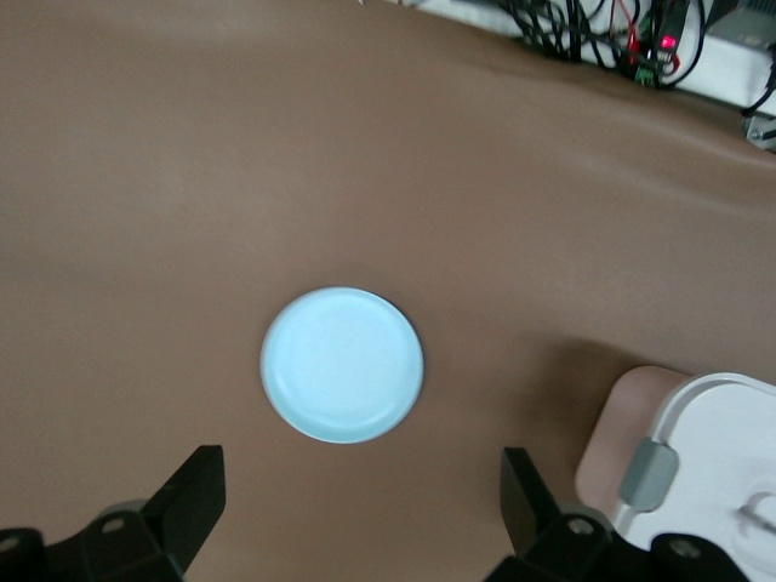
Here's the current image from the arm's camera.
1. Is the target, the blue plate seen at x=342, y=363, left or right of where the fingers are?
From what I can see, left.
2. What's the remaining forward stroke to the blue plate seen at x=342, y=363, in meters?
The blue plate seen at x=342, y=363: 0.392 meters.
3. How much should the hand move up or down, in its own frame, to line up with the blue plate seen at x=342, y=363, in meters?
The gripper should go 0.052 meters down.
